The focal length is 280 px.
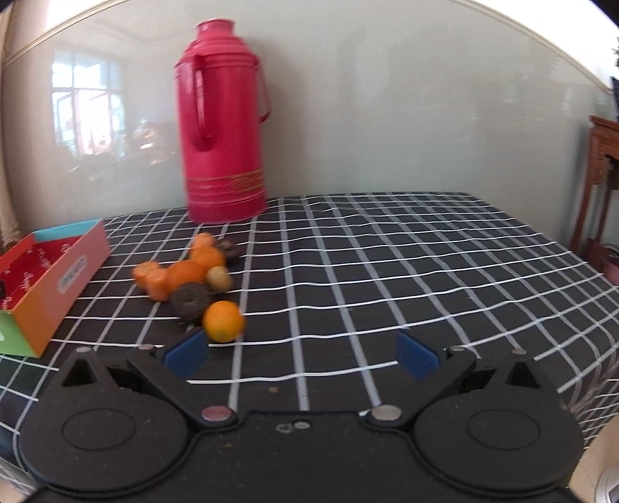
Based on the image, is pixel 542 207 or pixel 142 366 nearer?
pixel 142 366

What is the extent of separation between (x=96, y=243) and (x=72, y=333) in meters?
0.16

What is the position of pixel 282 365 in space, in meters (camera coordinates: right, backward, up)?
(-0.014, -0.195, -0.073)

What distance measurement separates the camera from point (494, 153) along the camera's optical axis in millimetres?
598

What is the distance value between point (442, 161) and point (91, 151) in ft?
2.70

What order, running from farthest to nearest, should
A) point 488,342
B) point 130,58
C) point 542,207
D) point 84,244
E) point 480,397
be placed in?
point 542,207, point 130,58, point 84,244, point 488,342, point 480,397

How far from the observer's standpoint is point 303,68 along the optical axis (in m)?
0.48

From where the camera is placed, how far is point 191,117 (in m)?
0.36

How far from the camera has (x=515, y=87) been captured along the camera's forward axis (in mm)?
512

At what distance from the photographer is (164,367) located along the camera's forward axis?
0.07 metres

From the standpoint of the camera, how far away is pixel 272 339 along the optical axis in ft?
0.72

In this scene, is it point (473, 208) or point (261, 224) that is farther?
point (473, 208)

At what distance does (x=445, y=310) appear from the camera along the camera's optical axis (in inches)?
9.46

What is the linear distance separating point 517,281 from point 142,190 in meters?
0.69

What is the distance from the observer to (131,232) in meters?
0.44

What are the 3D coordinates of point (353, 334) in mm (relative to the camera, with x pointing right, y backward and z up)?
(40, -223, -58)

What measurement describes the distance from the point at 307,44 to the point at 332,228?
39.2 centimetres

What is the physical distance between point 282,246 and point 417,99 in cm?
46.8

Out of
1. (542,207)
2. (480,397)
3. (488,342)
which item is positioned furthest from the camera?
(542,207)

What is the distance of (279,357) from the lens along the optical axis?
7.98 inches

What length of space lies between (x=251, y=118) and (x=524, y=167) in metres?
0.76

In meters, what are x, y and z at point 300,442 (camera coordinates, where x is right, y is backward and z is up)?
(0.000, -0.048, -0.035)

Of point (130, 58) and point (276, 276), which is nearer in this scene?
point (276, 276)
